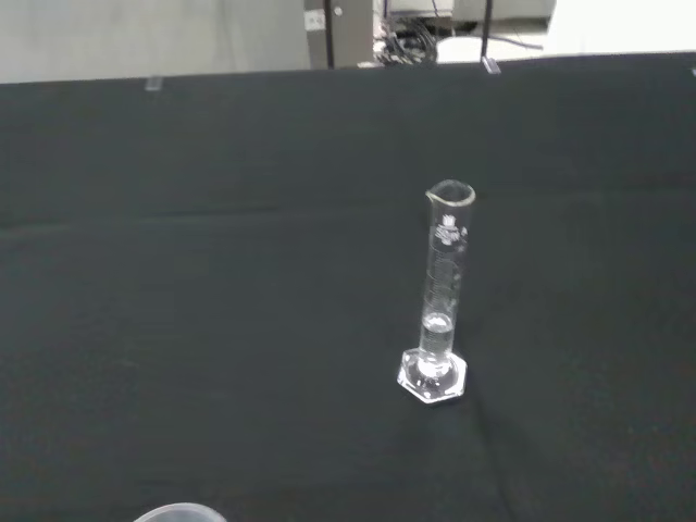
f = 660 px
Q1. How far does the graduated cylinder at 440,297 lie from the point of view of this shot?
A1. The camera sees the graduated cylinder at 440,297 at a depth of 19.4 in.

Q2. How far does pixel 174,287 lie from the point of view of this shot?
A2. The camera sees pixel 174,287 at a depth of 25.8 in.

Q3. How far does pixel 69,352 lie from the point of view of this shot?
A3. The camera sees pixel 69,352 at a depth of 23.5 in.

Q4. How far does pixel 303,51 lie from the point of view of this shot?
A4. The camera sees pixel 303,51 at a depth of 79.0 in.

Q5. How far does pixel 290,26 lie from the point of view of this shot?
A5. The camera sees pixel 290,26 at a depth of 76.7 in.

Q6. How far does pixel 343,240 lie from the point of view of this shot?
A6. The camera sees pixel 343,240 at a depth of 27.8 in.

